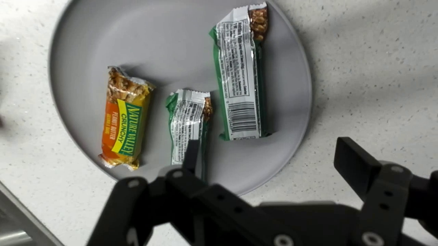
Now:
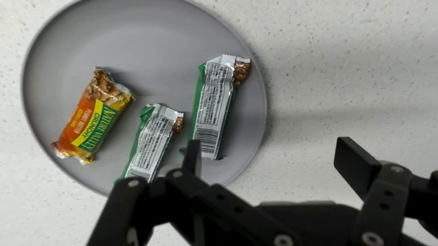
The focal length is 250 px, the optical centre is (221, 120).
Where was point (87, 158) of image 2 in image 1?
[131, 163]
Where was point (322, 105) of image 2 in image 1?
[384, 33]
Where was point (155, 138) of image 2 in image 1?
[187, 126]
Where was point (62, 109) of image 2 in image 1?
[98, 119]
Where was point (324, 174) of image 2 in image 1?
[415, 126]
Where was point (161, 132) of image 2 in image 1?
[191, 119]
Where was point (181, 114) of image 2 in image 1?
[207, 94]
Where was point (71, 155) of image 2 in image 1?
[117, 163]
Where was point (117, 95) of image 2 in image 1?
[135, 90]
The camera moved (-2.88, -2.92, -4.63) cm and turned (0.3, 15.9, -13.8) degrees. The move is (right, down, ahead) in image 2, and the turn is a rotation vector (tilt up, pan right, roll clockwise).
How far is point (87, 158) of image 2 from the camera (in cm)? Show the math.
Same point in image 1: (131, 163)
Lens distortion: small
With the camera's turn undone = (131, 163) rotated by (-0.3, -15.9, 13.8) degrees = (32, 136)
Disparity in x = 32 − 87 = -55 px
Pixels from centre = 32 − 221 = -189 px
Depth = (focal length × move right − pixels from centre × move ahead) / disparity = (250 × (-2.88) − (-189) × (-4.63)) / (-55) = (-720 − 875.07) / (-55) = -1595.07 / (-55) = 29.0 cm
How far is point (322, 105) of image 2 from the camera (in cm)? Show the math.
Same point in image 1: (384, 33)
Lens distortion: small
With the camera's turn undone = (384, 33) rotated by (-0.3, -15.9, 13.8) degrees = (312, 74)
Disparity in y = 74 − 105 = -31 px
Pixels from centre = 74 − 120 = -46 px
Depth = (focal length × move down − pixels from centre × move ahead) / disparity = (250 × (-2.92) − (-46) × (-4.63)) / (-31) = (-730 − 212.98) / (-31) = -942.98 / (-31) = 30.4 cm
